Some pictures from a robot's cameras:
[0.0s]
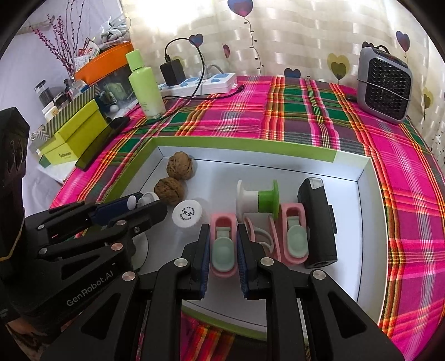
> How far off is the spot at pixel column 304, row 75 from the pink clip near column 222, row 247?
17.7 inches
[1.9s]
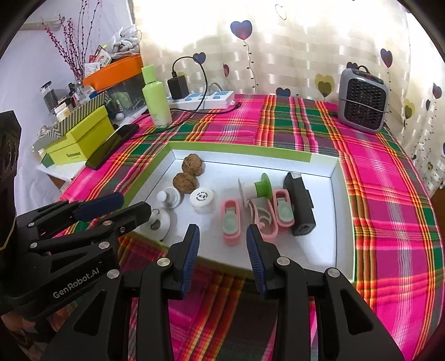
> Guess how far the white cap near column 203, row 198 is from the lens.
7.1 inches
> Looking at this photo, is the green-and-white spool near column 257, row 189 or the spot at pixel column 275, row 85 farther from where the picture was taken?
The spot at pixel column 275, row 85
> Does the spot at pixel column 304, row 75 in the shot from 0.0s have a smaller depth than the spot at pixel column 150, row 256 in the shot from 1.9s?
No
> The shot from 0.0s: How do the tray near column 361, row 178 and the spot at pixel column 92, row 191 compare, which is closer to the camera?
The tray near column 361, row 178
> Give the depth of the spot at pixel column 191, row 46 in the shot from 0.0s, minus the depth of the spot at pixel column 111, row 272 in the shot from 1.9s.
12.4 inches
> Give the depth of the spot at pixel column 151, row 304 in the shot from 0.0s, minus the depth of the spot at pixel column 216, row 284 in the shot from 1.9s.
-3.4 inches
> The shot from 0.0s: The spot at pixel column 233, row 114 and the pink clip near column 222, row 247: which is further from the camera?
The spot at pixel column 233, row 114
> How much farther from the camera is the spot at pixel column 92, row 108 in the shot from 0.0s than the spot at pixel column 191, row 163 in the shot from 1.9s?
4.4 inches
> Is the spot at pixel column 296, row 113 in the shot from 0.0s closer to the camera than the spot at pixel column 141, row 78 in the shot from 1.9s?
Yes
